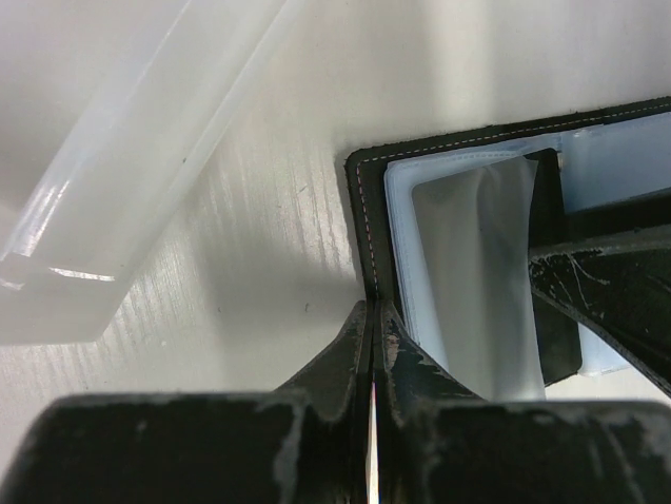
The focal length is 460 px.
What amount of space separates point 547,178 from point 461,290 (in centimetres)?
5.1

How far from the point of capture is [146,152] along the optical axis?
4.99 inches

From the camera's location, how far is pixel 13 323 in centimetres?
12.7

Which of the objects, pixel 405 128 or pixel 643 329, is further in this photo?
pixel 405 128

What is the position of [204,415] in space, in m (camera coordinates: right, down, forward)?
(-0.009, 0.012, 0.033)

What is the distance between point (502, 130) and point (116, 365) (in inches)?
5.57

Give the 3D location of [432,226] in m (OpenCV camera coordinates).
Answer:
(0.032, -0.008, 0.147)

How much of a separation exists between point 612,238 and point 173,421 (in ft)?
0.411

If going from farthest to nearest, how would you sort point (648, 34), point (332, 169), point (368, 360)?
point (648, 34) > point (332, 169) > point (368, 360)

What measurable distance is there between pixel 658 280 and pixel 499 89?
79 millimetres

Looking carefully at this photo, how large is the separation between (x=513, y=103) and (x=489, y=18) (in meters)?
0.029

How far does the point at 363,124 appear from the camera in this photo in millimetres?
140

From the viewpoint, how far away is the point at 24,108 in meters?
0.118

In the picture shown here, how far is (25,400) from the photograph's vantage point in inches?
5.16

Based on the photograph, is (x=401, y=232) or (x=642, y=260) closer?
(x=642, y=260)

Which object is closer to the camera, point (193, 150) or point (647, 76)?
point (193, 150)

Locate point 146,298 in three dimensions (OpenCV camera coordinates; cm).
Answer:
(-5.3, 1.3, 13.4)

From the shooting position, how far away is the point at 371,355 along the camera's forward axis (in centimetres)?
9.7

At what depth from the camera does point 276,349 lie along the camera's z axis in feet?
0.482

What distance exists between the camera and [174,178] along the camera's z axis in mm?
130

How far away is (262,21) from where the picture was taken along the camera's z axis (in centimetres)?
12.7

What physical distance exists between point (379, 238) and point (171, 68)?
75 millimetres

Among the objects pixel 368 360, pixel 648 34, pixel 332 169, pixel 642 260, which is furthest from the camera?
pixel 648 34
